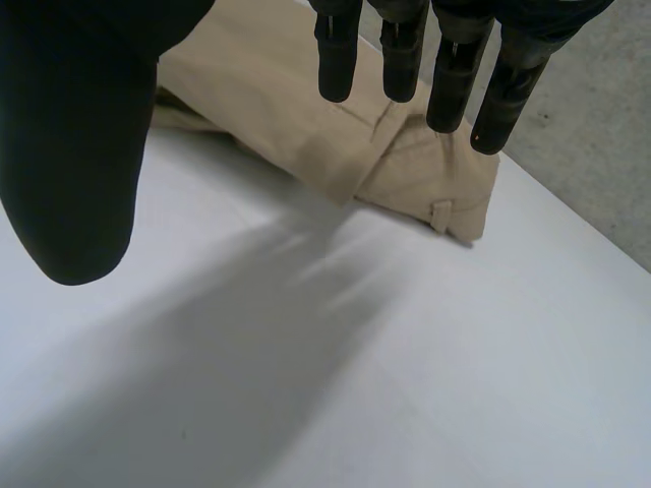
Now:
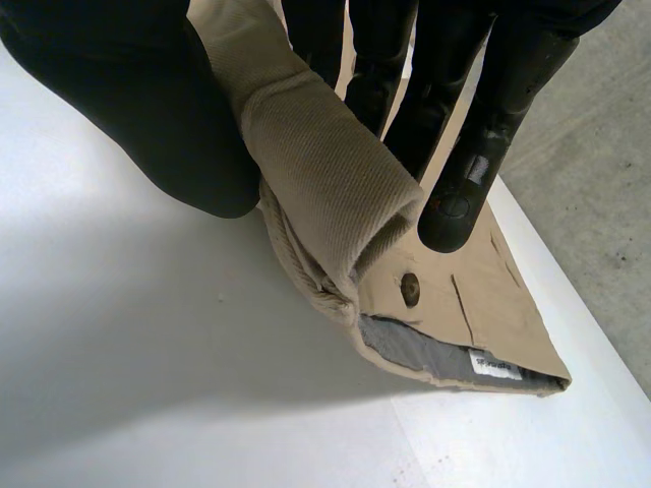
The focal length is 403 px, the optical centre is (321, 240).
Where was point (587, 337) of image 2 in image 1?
[531, 197]
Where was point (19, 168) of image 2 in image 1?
out of view
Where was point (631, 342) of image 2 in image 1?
[572, 189]
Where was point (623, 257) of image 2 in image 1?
[545, 115]
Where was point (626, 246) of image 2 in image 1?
[544, 104]
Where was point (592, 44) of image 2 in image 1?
out of view
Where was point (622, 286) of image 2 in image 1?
[550, 141]
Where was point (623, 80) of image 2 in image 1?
out of view
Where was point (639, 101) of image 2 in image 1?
out of view
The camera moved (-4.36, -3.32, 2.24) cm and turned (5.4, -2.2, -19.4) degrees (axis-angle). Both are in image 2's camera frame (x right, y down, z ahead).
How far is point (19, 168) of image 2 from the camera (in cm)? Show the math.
Match in image 1: out of view, so can't triangulate
Depth by eye: about 16.3 cm
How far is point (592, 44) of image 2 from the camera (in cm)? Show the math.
Match in image 1: out of view, so can't triangulate
Depth by eye: about 59.8 cm
